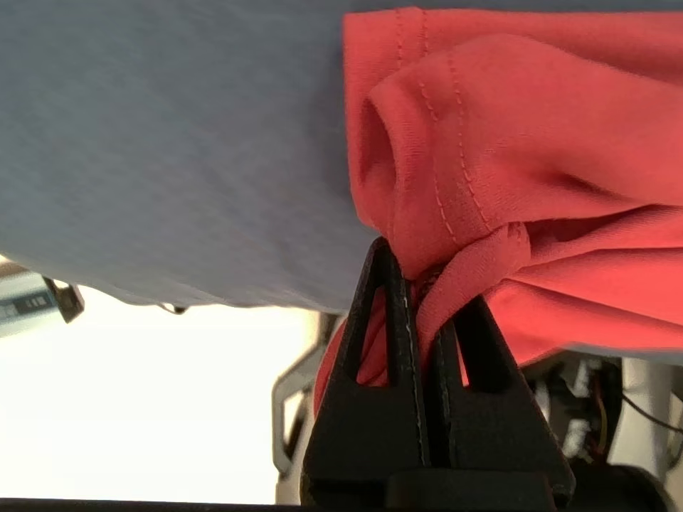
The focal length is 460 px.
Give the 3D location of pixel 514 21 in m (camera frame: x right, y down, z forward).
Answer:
(0.048, -0.064, 0.124)

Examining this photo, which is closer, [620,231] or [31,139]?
[620,231]

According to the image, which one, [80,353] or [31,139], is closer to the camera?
[31,139]

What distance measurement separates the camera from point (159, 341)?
823 millimetres

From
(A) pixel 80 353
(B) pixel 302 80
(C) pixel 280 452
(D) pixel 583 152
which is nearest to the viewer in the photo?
(D) pixel 583 152

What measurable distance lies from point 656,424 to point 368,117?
63.2 cm

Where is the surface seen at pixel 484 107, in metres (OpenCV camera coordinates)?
(0.037, -0.038, 0.117)

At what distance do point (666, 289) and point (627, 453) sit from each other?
0.59 metres

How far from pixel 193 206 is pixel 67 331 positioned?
2.555 ft

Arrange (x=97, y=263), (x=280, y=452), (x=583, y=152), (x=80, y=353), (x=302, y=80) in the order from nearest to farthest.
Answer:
(x=583, y=152), (x=302, y=80), (x=97, y=263), (x=280, y=452), (x=80, y=353)

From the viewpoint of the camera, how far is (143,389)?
0.87m

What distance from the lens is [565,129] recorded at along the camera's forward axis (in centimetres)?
11.7

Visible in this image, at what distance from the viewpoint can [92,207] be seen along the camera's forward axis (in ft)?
0.56

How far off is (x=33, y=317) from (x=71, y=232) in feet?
2.40

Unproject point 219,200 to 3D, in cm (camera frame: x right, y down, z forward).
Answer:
(-4.3, -1.9, 16.6)

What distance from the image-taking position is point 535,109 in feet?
0.38

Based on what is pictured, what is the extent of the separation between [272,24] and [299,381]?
500mm

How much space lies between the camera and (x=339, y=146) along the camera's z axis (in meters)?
0.16

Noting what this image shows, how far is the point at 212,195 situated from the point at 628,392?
1.948 feet

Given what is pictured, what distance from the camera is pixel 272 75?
146 millimetres

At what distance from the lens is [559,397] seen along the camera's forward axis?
2.044ft

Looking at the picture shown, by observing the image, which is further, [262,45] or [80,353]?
[80,353]

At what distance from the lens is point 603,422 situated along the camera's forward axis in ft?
1.98
